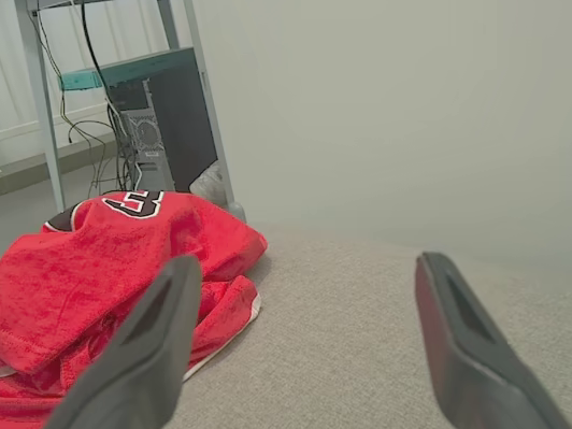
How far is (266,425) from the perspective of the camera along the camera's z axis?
0.290 meters

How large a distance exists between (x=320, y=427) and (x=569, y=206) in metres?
0.466

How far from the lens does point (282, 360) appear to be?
1.122 ft

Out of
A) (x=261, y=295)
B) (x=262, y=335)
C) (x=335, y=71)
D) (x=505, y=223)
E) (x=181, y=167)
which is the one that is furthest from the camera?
(x=181, y=167)

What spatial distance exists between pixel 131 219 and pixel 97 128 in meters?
2.152

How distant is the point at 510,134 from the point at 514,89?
0.053 meters

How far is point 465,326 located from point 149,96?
145.7 cm

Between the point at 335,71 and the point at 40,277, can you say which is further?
the point at 335,71

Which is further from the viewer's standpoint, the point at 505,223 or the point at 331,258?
the point at 505,223

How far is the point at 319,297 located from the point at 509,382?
0.345 meters

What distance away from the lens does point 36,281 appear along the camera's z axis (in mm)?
334

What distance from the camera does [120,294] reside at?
34.1 cm

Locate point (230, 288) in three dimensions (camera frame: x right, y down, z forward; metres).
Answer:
(-0.040, 0.054, 0.381)

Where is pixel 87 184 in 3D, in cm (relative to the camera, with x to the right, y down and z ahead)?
(-80.6, -12.1, 218.1)

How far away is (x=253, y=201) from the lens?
38.34 inches

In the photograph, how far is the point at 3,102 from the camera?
228.8 centimetres

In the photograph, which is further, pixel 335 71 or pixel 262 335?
pixel 335 71

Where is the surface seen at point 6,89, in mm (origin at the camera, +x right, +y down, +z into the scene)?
(-1183, -529, 2281)

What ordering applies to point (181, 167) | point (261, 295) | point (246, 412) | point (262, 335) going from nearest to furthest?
point (246, 412) < point (262, 335) < point (261, 295) < point (181, 167)

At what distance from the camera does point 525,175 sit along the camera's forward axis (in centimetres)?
62.5

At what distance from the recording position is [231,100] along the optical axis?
912mm

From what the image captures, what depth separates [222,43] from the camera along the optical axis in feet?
2.874

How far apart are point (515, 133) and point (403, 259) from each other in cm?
25.8
